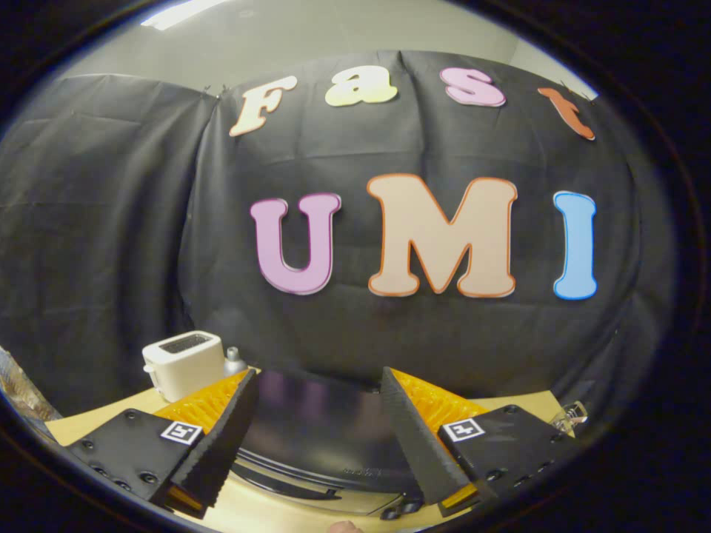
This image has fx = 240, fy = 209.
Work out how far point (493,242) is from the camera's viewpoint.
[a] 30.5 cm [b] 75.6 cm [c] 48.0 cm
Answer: c
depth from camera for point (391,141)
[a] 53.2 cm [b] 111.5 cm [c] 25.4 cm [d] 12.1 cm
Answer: a
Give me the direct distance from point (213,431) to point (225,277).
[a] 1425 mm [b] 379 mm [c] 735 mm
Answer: c
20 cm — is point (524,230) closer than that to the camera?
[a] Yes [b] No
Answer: b
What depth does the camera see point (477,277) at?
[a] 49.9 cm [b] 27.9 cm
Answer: a
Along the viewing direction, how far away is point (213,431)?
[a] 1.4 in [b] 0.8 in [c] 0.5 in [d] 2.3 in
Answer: d
